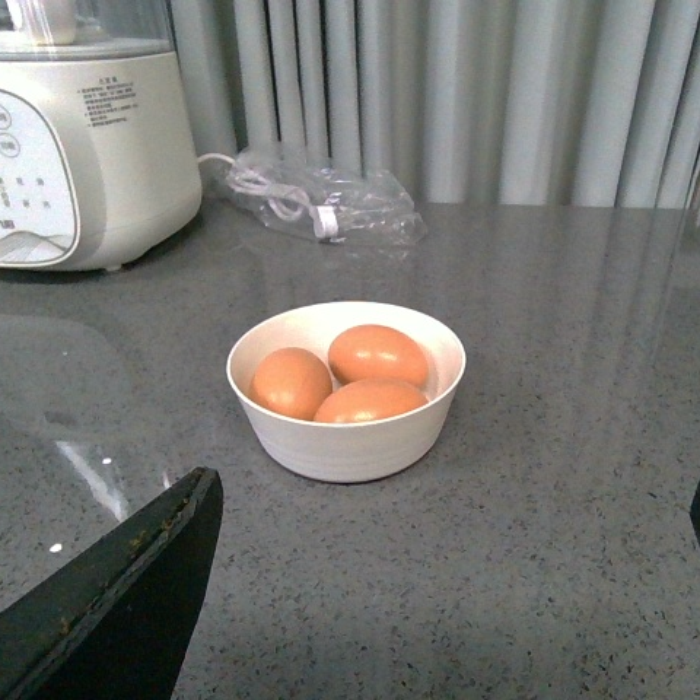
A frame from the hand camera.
1. What's the forward offset of the round white bowl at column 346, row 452 from the fingertips along the tool axis? Use mm.
125 mm
2. Tell me the sideways offset of the round white bowl relative to the end effector. Use mm.
32 mm to the left
3. Tell me the gap between the fingertips and the smooth orange-brown egg at column 290, row 385. Use mm.
191 mm
